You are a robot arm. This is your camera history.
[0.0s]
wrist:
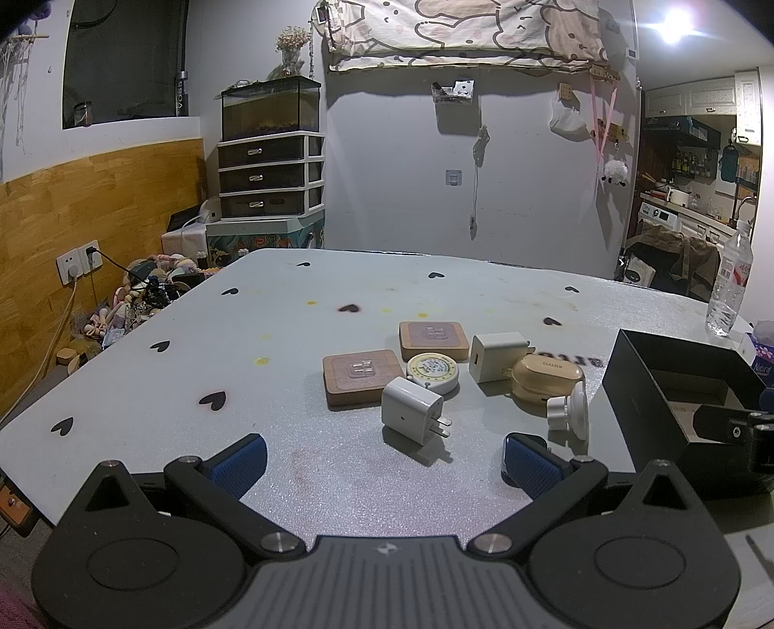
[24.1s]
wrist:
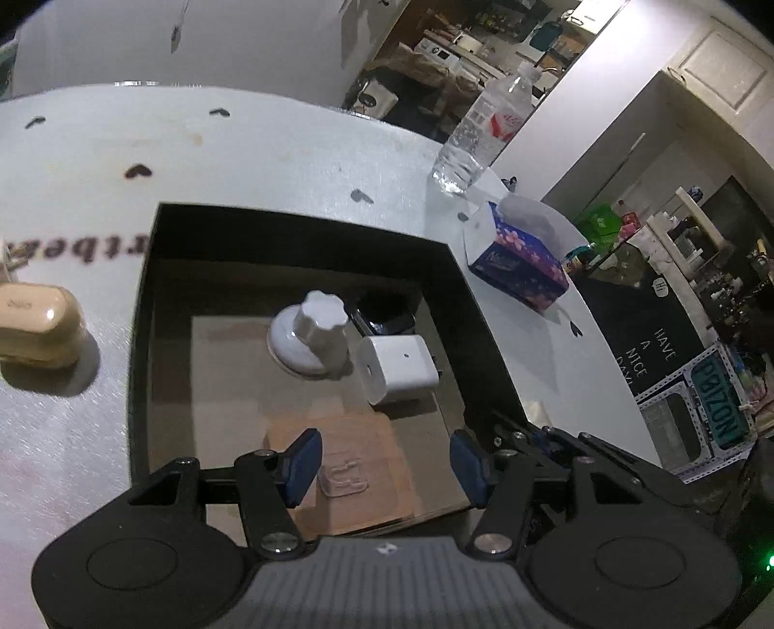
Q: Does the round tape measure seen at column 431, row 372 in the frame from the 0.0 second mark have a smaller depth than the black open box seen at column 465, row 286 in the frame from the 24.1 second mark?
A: No.
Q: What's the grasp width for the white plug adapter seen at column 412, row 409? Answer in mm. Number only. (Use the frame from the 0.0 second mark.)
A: 51
